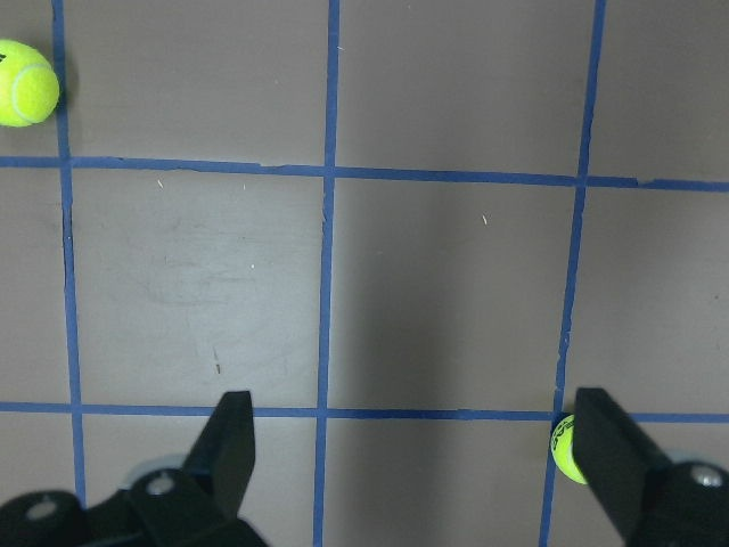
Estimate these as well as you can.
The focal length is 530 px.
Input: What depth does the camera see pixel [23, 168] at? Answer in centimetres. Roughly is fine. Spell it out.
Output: forty-seven centimetres
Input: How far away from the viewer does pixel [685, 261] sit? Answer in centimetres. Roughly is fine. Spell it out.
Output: fifty-two centimetres
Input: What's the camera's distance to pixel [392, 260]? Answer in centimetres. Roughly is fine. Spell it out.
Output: fifty centimetres
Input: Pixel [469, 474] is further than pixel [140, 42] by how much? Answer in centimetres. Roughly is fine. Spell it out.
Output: nine centimetres
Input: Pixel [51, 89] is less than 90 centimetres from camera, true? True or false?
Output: true
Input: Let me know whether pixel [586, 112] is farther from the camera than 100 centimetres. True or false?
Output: false
